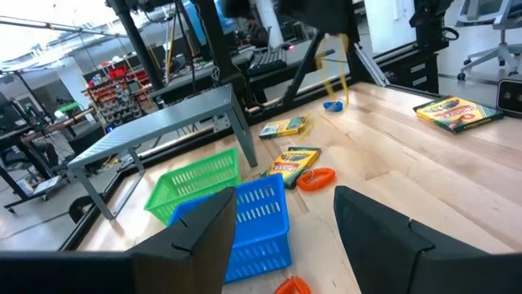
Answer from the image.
Question: What's the planar correction from the current tool axis to the blue basket located at [259, 254] (m)? No need to be exact. Return JSON. Count right and down as positive.
Answer: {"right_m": -0.01, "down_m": 0.13}

Question: side-to-side offset of the green basket located at [209, 175] from fingertips
Answer in m. No need to be exact. Return JSON. Count right as positive.
Answer: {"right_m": -0.11}

Question: In the direction the gripper is pointing, how far off is the green basket located at [209, 175] (m)? No need to be exact. Return JSON.
Answer: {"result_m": 0.35}

Question: 0.3 m forward along the gripper axis — would that still leave it short of the blue basket located at [259, 254]? Return JSON.
Answer: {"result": false}

